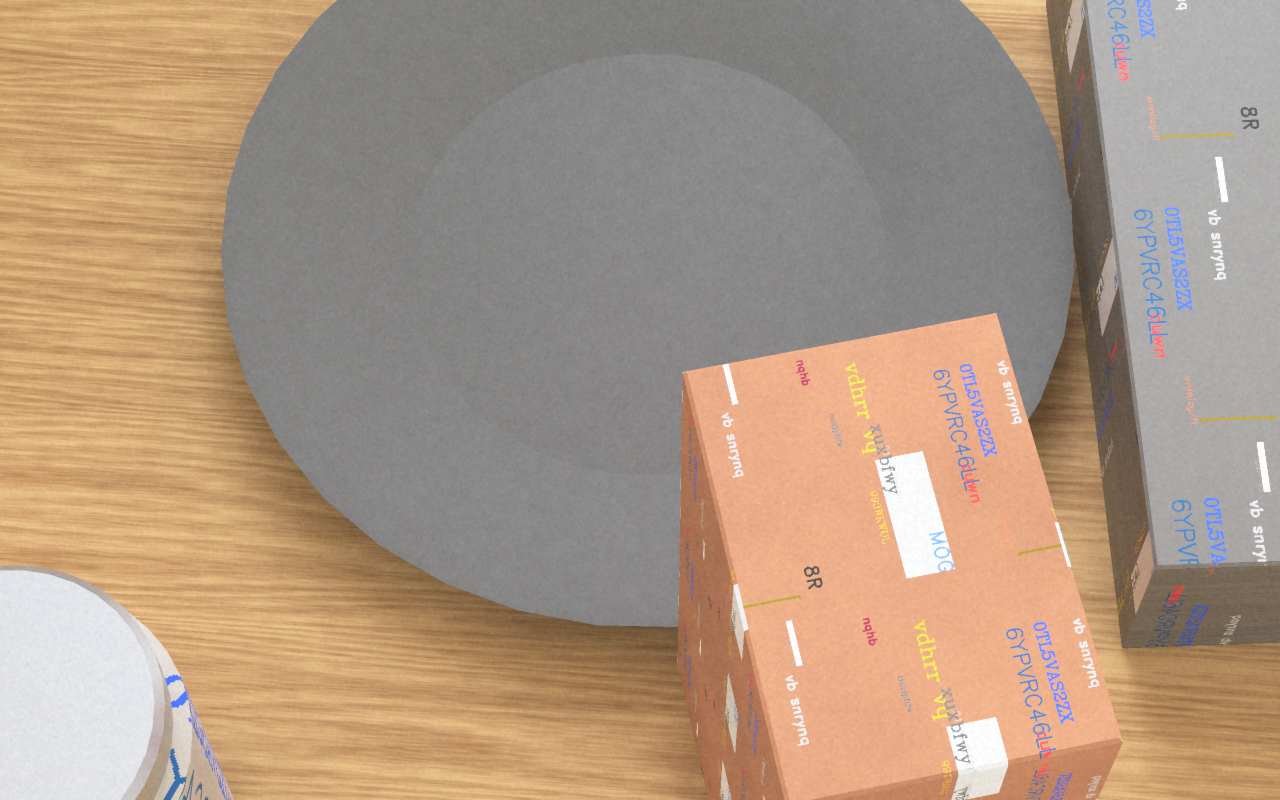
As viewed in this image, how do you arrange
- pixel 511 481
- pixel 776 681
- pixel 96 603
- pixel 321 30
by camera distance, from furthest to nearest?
pixel 321 30 → pixel 511 481 → pixel 96 603 → pixel 776 681

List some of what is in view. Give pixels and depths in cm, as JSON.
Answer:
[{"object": "plate", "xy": [608, 249], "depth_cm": 77.0}]

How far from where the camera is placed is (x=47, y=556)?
2.414 feet

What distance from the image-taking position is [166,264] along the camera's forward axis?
77.3 centimetres

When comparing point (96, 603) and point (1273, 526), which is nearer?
point (96, 603)

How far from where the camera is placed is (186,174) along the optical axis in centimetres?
78.6

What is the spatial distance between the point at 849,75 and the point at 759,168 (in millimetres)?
37

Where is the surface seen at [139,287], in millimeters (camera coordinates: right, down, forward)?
(-135, -30, 770)

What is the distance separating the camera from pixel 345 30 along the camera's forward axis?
0.79 metres

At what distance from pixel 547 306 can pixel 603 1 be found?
95mm

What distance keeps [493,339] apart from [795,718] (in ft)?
0.80

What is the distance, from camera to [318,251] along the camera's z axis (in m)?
0.76

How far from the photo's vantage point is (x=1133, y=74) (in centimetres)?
73.5

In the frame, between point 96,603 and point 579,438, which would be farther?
point 579,438

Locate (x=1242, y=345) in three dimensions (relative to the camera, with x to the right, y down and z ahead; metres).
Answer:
(0.148, -0.013, 0.700)

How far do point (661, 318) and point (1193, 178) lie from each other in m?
0.14

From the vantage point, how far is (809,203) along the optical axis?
77.6 centimetres

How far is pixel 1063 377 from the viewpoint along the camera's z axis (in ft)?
2.48
